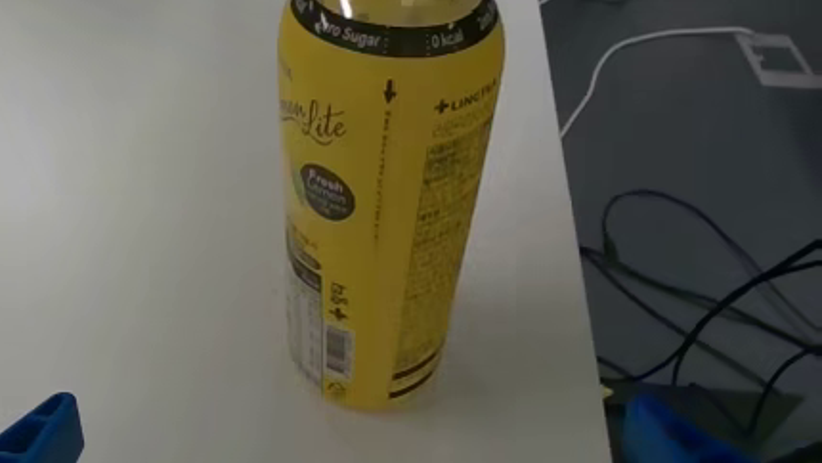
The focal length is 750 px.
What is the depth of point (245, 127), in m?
0.412
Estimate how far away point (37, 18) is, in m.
0.481
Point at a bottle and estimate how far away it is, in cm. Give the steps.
Location: (383, 159)
Opposite edges: (280, 110), (494, 110)
Apparent size = 494 - 280 = 214 px
Real size ~ 5.9 cm
Depth = focal length * real size / apparent size = 750 * 5.9 / 214 = 20.7 cm
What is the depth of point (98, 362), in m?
0.305
